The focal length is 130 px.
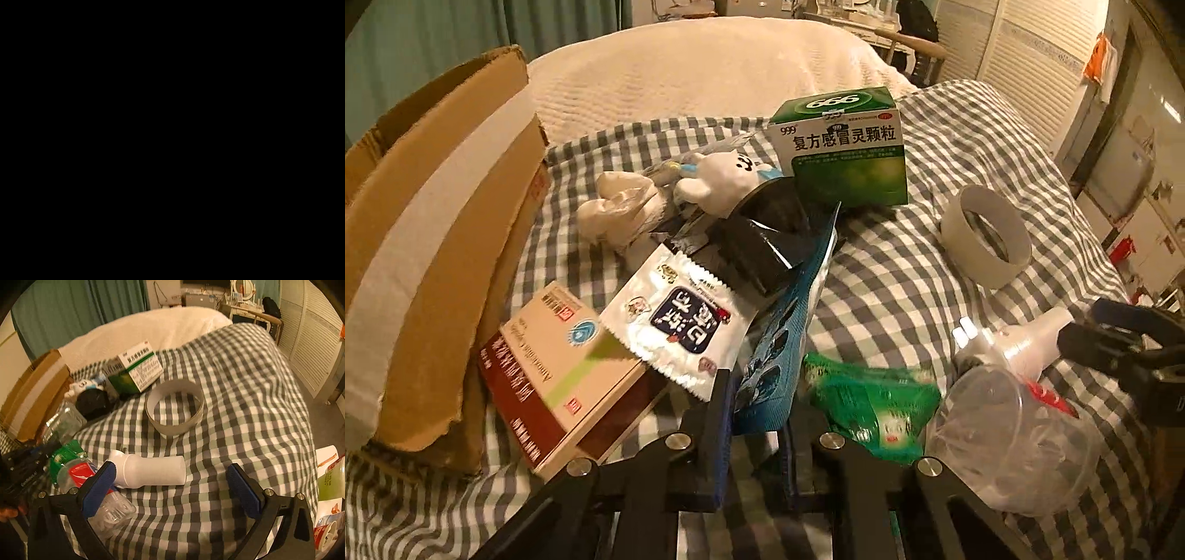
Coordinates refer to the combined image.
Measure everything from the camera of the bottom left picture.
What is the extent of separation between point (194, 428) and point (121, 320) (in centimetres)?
60.6

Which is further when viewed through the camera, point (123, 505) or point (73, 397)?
point (73, 397)

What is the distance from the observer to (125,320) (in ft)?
1.368

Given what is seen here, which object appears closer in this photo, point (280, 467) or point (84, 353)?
point (280, 467)

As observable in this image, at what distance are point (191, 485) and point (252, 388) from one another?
0.151 m

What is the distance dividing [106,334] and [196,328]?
1.125 ft

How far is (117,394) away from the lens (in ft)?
0.870

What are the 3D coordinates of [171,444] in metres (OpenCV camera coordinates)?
(-0.003, 0.029, 0.180)

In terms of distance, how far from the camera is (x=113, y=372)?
21.0cm

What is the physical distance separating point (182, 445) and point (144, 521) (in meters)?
0.107

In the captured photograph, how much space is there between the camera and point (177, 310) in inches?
17.25

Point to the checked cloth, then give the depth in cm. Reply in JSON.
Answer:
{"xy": [247, 413], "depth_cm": 14.0}

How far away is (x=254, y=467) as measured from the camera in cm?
10.5

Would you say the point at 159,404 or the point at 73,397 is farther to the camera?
the point at 73,397

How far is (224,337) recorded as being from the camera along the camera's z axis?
9.25 inches

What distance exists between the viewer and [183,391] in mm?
217

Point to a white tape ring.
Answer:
(174, 409)

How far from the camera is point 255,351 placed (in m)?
0.182

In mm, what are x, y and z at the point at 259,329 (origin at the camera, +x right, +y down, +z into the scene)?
(216, -236, 217)
